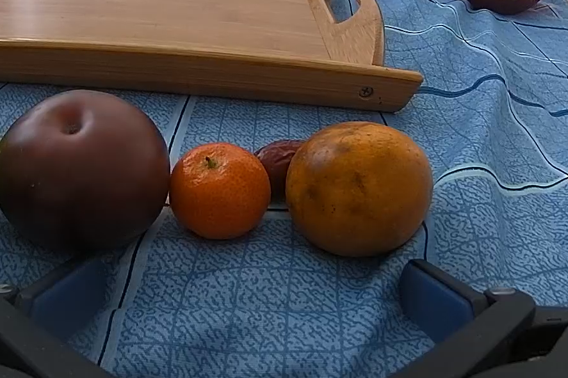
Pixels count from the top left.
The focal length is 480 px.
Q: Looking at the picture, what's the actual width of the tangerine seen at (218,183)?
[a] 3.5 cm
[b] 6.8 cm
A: a
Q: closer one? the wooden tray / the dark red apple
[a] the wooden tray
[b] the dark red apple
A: b
